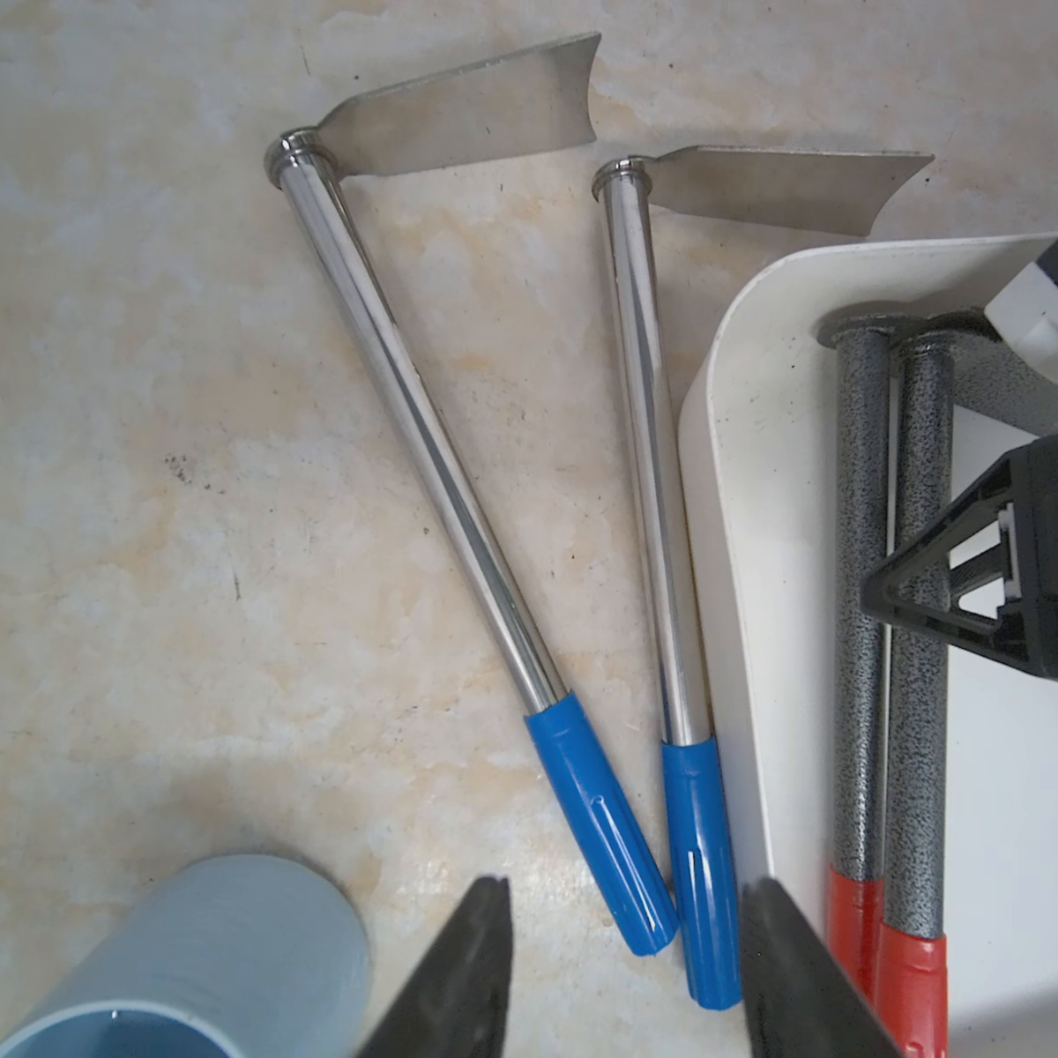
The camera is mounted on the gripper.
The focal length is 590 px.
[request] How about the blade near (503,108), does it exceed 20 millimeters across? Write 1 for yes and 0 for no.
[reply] 1
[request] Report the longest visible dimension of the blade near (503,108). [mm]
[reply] 111
